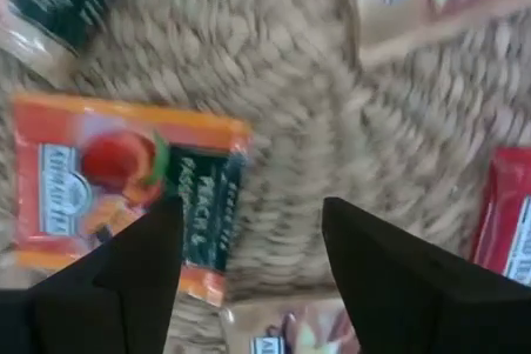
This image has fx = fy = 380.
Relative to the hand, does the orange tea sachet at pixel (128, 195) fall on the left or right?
left
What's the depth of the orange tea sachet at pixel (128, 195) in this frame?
12.6 cm
